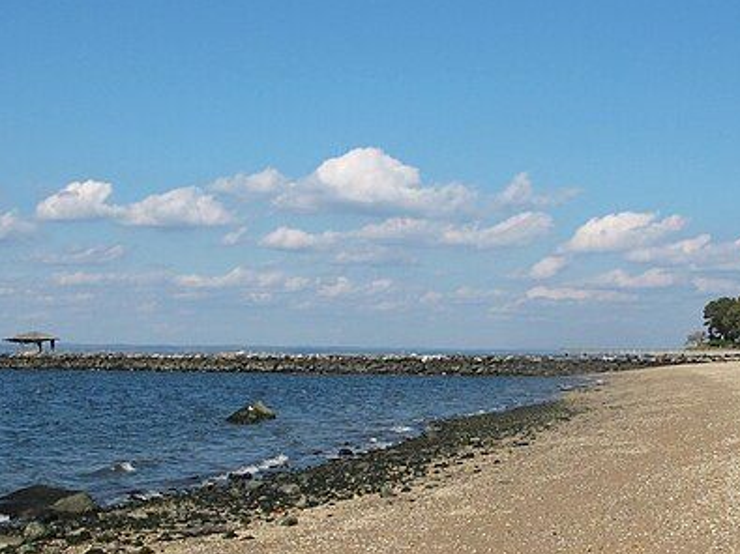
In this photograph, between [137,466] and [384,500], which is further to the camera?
[137,466]

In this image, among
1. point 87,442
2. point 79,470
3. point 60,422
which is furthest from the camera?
point 60,422

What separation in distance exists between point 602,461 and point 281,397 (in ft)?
167

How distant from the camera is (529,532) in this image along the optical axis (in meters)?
17.9

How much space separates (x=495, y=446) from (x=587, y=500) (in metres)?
15.4

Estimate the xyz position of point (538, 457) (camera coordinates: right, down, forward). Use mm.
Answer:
(4817, 5177, 31399)

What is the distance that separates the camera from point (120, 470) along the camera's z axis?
33.9 meters

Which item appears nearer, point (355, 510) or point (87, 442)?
point (355, 510)

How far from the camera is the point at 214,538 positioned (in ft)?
66.4

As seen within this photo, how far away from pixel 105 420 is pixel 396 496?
3468 centimetres

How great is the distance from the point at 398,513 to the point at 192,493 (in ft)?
27.1

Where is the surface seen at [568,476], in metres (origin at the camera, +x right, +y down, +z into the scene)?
(4.66, 4.69, 25.76)

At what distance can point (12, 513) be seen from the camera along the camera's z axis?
83.1ft

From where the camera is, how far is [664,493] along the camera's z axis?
68.4 feet

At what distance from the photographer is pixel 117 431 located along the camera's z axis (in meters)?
48.8

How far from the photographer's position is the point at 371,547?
17554mm

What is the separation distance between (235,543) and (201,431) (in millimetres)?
29743

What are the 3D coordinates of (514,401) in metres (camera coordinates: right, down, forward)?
(8.93, 7.74, 68.05)

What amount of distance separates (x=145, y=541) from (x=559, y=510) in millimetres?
7704

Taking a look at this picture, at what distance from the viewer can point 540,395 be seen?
7410 cm

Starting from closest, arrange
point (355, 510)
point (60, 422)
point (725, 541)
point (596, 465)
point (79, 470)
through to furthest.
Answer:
point (725, 541) < point (355, 510) < point (596, 465) < point (79, 470) < point (60, 422)

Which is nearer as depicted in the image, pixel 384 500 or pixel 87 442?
pixel 384 500

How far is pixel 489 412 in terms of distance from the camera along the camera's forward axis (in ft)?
186
